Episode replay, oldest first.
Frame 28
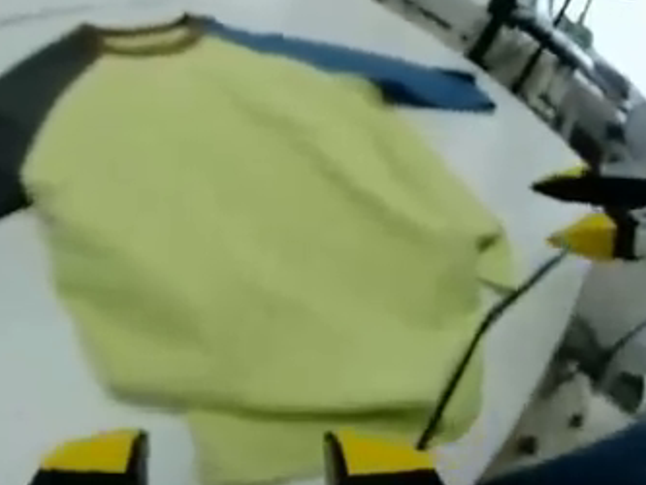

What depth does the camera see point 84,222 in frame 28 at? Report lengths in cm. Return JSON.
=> {"answer_cm": 18}
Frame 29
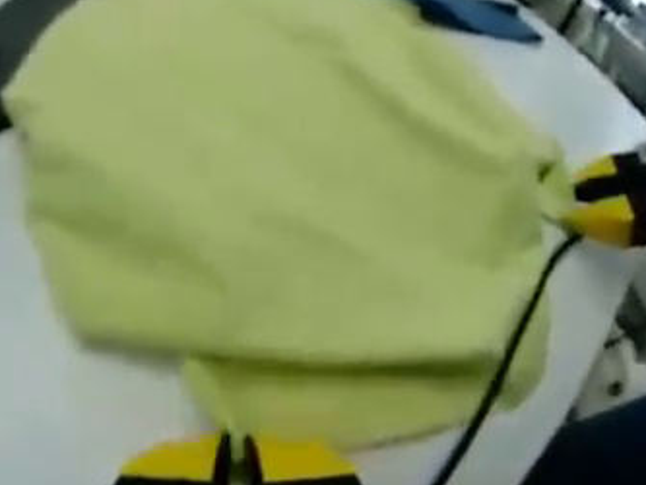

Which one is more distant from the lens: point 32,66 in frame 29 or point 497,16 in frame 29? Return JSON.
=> {"answer": "point 497,16 in frame 29"}
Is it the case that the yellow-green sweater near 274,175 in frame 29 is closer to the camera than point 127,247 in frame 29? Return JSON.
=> {"answer": false}
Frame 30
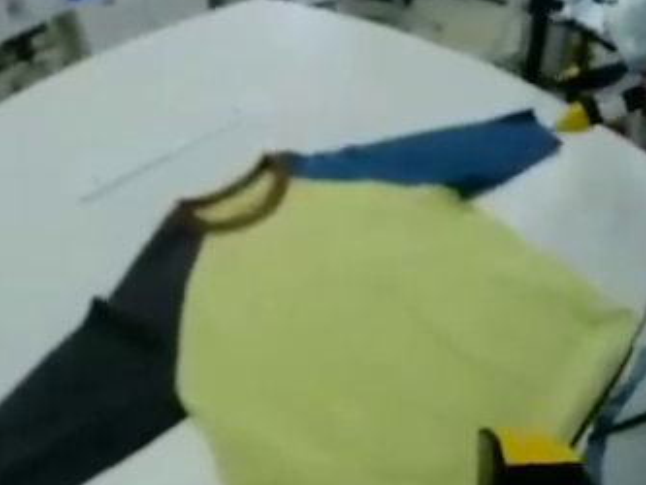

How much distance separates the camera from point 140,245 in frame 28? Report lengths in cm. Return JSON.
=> {"answer_cm": 19}
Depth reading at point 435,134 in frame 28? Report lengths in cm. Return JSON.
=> {"answer_cm": 41}
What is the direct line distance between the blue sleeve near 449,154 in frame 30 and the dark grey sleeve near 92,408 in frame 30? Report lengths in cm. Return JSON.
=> {"answer_cm": 48}
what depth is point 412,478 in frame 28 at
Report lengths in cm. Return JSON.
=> {"answer_cm": 8}
